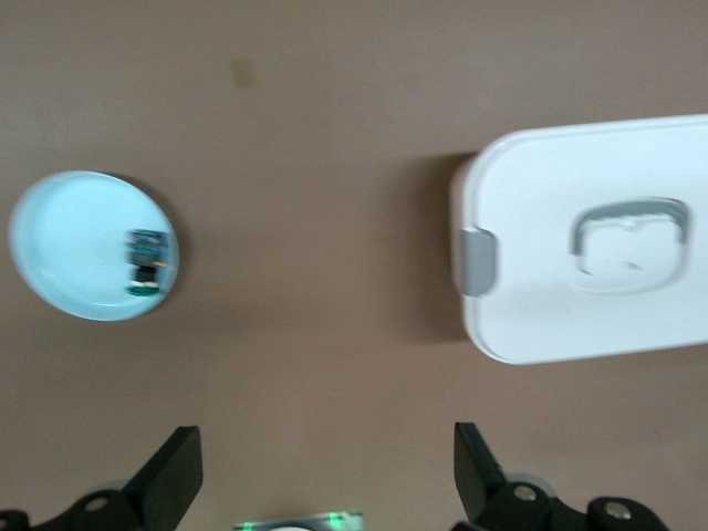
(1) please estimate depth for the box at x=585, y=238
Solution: 41.9 cm
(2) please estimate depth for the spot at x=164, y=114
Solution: 50.3 cm
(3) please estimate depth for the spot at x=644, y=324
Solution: 44.5 cm
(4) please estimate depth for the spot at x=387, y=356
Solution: 60.8 cm
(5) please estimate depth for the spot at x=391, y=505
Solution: 67.6 cm
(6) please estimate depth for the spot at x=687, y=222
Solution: 42.1 cm
